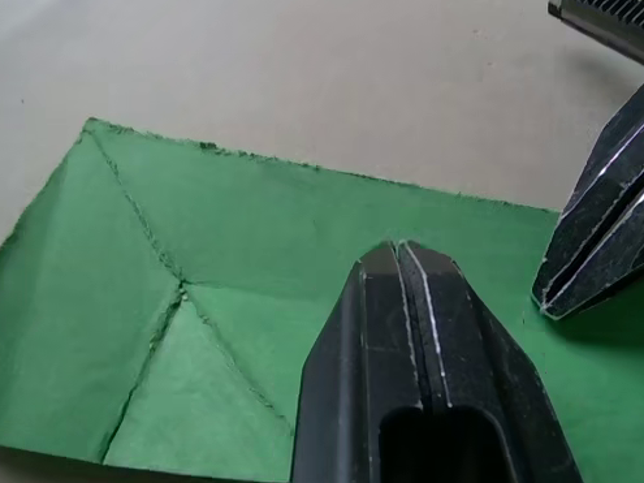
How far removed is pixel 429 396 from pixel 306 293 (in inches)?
2.08

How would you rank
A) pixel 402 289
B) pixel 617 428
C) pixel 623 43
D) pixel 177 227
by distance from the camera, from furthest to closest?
pixel 623 43 > pixel 177 227 > pixel 617 428 > pixel 402 289

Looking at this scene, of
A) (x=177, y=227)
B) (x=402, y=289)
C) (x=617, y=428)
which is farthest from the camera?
(x=177, y=227)

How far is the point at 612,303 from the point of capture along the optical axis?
106mm

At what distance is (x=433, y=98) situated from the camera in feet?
0.478

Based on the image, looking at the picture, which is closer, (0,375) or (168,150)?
(0,375)

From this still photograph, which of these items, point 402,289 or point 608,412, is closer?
point 402,289

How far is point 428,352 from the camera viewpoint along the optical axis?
0.207 feet

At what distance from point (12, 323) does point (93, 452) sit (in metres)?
0.032

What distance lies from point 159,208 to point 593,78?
0.435ft

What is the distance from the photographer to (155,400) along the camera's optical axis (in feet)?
0.314

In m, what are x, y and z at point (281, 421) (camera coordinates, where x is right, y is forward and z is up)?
(-0.007, 0.094, -0.032)

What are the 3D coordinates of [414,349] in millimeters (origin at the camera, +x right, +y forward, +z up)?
(12, 64, -14)

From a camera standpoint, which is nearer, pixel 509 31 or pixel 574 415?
pixel 574 415

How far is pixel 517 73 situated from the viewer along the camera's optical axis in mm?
152

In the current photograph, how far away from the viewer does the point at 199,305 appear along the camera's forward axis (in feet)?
0.347

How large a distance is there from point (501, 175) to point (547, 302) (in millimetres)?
37

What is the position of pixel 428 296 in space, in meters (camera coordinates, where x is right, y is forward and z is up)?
(0.015, 0.069, -0.007)

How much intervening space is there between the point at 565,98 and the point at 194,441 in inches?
5.27

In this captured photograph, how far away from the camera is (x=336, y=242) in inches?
4.59

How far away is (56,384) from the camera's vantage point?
98 mm

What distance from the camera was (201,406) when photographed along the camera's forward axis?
95 mm
